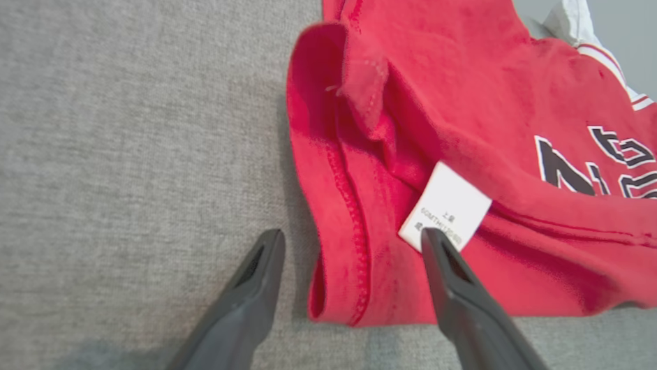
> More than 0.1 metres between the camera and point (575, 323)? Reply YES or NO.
YES
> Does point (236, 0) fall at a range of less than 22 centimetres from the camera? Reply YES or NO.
YES
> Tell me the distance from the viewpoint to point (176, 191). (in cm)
around 9.9 centimetres
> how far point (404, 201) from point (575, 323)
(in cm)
around 11.9 centimetres
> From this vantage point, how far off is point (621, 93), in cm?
around 25.9 centimetres
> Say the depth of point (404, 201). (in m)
around 0.120 metres
